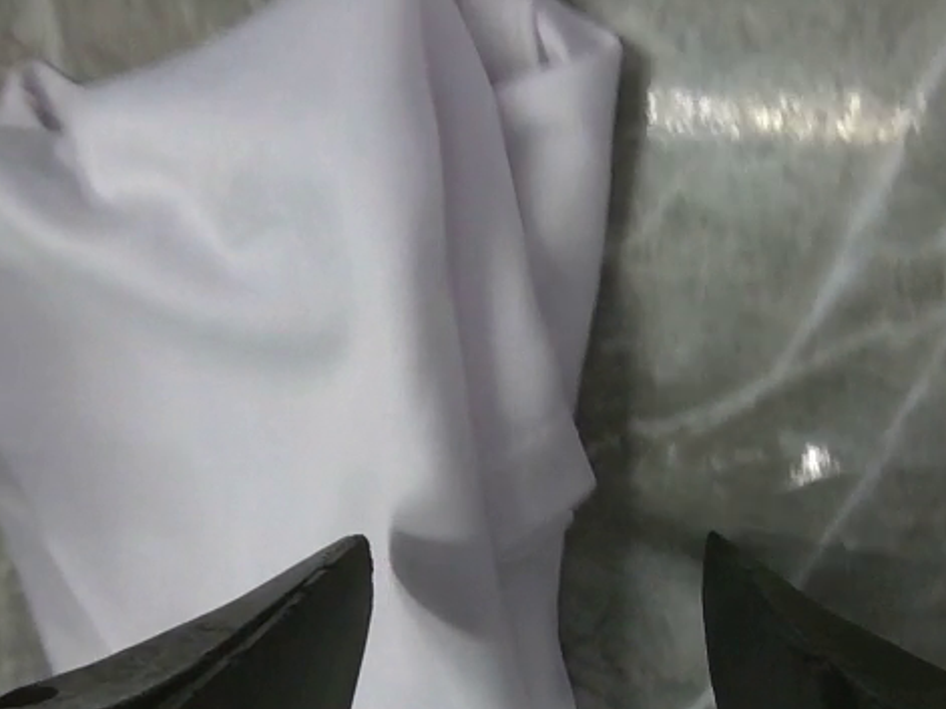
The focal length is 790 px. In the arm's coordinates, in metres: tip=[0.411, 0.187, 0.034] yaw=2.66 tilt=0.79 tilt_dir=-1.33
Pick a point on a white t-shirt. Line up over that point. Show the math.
White t-shirt: at (250, 296)
Going straight down, the gripper lands at: (557, 542)
Offset right in the image ≈ -0.061 m
Offset up in the image ≈ 0.046 m
Image right, in the arm's axes = (cos(yaw), sin(yaw)) = (cos(2.66), sin(2.66)) = (-0.886, 0.463)
Image up, in the arm's axes = (-sin(yaw), cos(yaw)) = (-0.463, -0.886)
Move = offset right × image right + offset up × image up = -0.061 × (-0.886, 0.463) + 0.046 × (-0.463, -0.886) = (0.033, -0.069) m
Target = tip + move = (0.411, 0.187) + (0.033, -0.069) = (0.444, 0.118) m
Length of the move = √(0.033² + (-0.069)²) = 0.076 m
Already lined up (within 0.02 m)? 0.076 ≥ 0.02, so no
